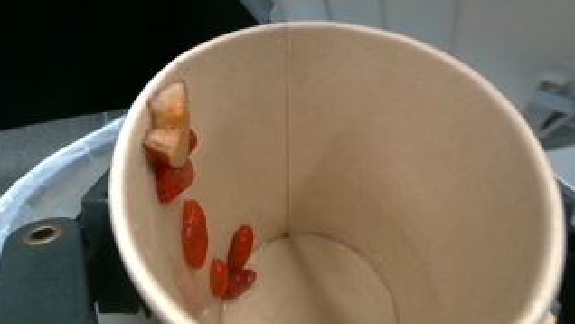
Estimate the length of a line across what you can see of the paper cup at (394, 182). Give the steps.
Physical span ≈ 7.9 cm
Edges: (109, 182), (554, 182)
Apparent span = 554 − 109 = 445 px
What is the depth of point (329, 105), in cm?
12.2
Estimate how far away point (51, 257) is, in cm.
6.0
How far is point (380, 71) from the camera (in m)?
0.104
